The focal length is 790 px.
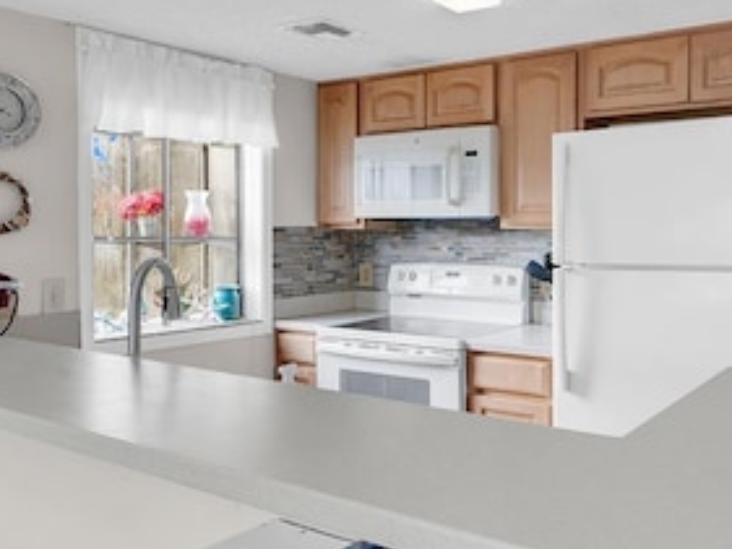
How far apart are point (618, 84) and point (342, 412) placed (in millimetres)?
2326

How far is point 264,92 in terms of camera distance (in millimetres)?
3588

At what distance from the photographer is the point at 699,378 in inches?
94.5

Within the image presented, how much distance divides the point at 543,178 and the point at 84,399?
94.7 inches

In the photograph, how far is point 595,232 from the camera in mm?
2597

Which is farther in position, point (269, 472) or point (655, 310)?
point (655, 310)

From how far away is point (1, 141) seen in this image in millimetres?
2642

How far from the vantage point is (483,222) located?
389 cm

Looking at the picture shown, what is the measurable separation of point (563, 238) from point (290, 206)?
1.61 m

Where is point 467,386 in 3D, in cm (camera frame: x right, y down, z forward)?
(42, 45, 324)

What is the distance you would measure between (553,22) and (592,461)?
2179 mm

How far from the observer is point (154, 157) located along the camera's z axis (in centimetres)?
344

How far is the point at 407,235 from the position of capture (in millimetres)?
4190

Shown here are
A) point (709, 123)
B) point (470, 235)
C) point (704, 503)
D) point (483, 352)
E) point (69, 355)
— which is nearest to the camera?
point (704, 503)

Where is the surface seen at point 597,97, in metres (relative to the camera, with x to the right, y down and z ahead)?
(0.93, -0.72, 3.11)

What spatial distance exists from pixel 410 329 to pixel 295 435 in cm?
263

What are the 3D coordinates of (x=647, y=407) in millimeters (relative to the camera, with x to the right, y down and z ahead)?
(895, 416, 2503)

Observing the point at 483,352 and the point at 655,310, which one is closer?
the point at 655,310

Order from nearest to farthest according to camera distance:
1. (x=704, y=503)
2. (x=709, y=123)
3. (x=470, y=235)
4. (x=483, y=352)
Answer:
(x=704, y=503), (x=709, y=123), (x=483, y=352), (x=470, y=235)

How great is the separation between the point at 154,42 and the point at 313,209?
122 centimetres

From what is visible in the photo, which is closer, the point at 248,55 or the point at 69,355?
the point at 69,355

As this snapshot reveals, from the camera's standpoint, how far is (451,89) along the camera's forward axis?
3539mm

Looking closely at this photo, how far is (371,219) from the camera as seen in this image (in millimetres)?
3895
